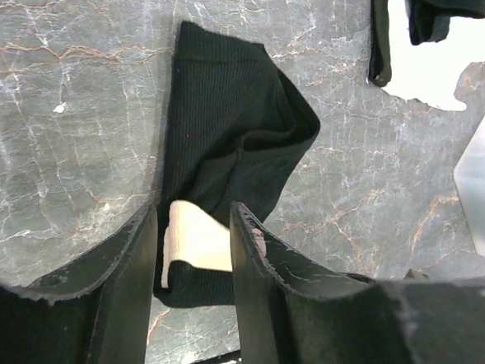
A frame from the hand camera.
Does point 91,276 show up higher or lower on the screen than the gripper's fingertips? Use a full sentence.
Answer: Point 91,276 is lower in the photo.
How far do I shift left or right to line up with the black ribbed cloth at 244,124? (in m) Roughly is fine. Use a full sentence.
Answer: The left/right gap between the gripper fingers and the black ribbed cloth at 244,124 measures 0.03 metres right.
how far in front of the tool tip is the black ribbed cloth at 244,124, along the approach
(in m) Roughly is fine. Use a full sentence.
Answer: The forward distance from the fingertips along the approach axis to the black ribbed cloth at 244,124 is 0.09 metres.
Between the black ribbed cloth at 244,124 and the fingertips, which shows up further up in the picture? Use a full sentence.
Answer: In the picture, the black ribbed cloth at 244,124 appears further up.
